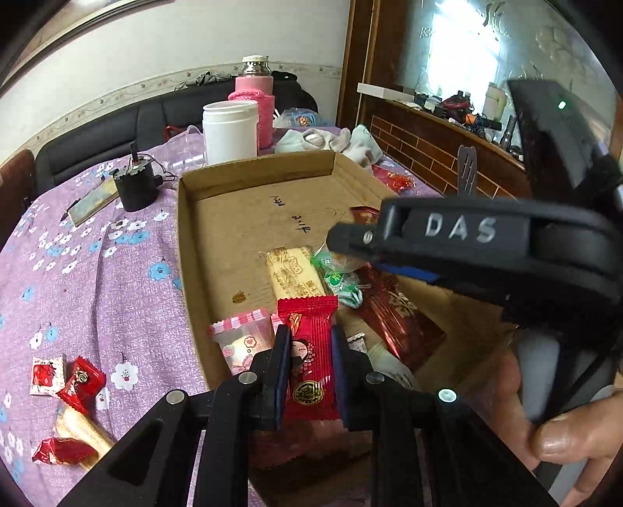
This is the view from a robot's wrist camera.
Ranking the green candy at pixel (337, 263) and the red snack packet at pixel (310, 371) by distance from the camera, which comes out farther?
the green candy

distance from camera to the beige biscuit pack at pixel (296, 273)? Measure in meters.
about 0.181 m

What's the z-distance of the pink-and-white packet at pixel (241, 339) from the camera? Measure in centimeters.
about 13.9 cm

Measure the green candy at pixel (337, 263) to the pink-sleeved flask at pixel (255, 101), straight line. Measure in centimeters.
about 29.8 cm

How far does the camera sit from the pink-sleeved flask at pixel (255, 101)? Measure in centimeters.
about 29.3 cm

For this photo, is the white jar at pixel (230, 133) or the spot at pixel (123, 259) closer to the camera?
the spot at pixel (123, 259)

